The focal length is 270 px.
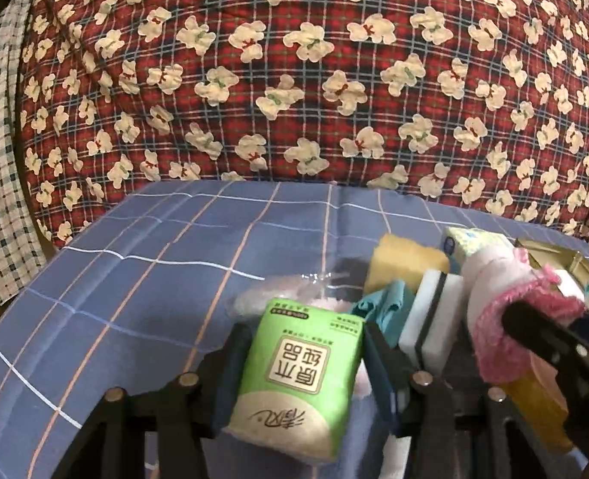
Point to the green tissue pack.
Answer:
(300,368)

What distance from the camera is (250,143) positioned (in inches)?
17.08

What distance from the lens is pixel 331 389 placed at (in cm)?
8.8

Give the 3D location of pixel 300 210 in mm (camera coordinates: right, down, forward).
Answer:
(8, -41, 366)

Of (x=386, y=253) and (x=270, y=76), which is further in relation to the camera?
(x=270, y=76)

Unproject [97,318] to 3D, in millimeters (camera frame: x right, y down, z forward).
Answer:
(-176, 65, 177)

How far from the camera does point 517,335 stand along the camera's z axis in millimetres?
84

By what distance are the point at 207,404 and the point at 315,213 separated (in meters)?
0.31

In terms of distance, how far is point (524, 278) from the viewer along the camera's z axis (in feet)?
0.28

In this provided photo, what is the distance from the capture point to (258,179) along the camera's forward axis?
0.49 m

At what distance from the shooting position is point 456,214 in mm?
415

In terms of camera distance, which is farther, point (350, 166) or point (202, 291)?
point (350, 166)

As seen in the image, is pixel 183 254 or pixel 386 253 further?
pixel 183 254

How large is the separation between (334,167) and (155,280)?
342mm

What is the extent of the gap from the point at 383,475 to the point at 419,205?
1.384 ft

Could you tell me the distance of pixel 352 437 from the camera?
0.12 m

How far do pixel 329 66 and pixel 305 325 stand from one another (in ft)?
1.27

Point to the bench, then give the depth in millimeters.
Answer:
(141, 269), 241 millimeters

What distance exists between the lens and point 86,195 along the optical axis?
20.07 inches
